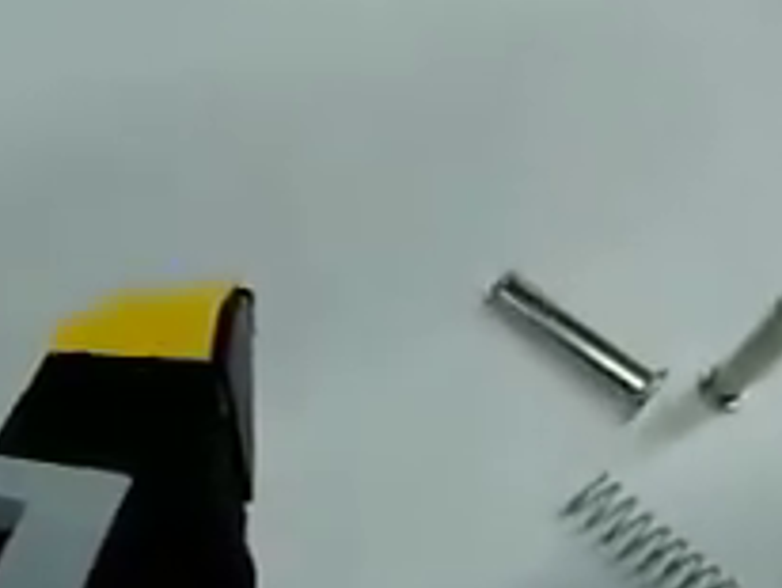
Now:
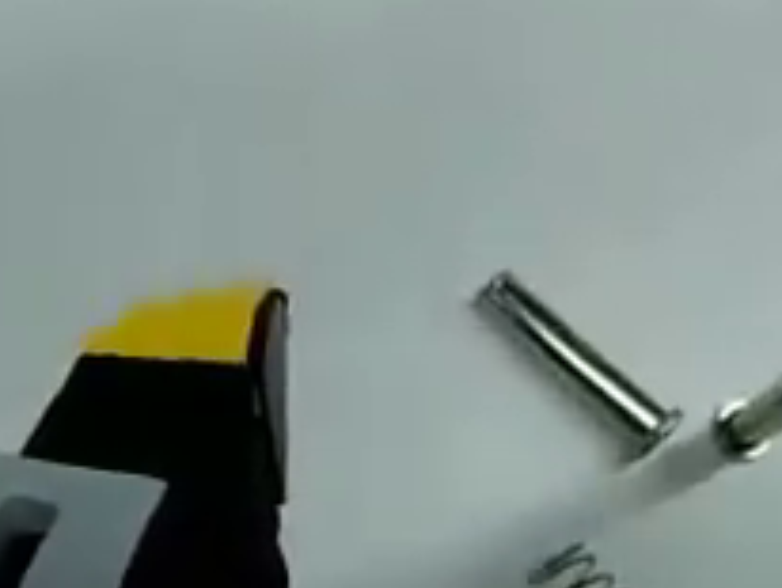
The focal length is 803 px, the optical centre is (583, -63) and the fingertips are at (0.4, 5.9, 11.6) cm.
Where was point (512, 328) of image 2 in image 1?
[519, 319]
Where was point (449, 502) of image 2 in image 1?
[476, 476]
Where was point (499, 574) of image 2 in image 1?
[531, 516]
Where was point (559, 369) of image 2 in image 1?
[562, 349]
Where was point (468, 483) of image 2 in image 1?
[492, 457]
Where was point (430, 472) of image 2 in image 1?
[456, 453]
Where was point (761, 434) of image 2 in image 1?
[738, 386]
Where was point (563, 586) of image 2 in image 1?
[594, 512]
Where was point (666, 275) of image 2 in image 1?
[654, 263]
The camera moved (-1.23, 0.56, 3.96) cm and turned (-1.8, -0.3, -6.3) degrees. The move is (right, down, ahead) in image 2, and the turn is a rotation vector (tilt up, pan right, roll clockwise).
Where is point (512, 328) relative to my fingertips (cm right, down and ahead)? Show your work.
Match in image 1: (519, 319)
Lens distortion: large, but it has little effect on this depth
Without the rotation = (519, 319) rotated by (1.8, 0.3, 6.3) degrees = (485, 279)
Parallax in y = 279 - 328 = -49 px
Pixels from centre = 279 - (-63) = 342 px
Depth = (focal length * move down - pixels from centre * move ahead) / parallax = (803 * 0.56 - 342 * 3.96) / (-49) = (449.68 - 1354.32) / (-49) = -904.64 / (-49) = 18.5 cm
Right of the camera: about -1.8 cm
Down from the camera: about 9.9 cm
Offset = (right, down, depth) - fingertips = (-1.8, 9.9, 18.5) - (0.4, 5.9, 11.6) = (-2.2, 4.0, 6.9) cm
Between the fingers? no
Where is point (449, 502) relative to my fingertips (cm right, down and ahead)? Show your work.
Match in image 1: (476, 476)
Lens distortion: too large to triangulate
Depth by eye: about 14.6 cm
Right of the camera: about -3.0 cm
Down from the camera: about 12.7 cm
Offset = (right, down, depth) - fingertips = (-3.0, 12.7, 14.6) - (0.4, 5.9, 11.6) = (-3.4, 6.8, 3.0) cm
Between the fingers? no
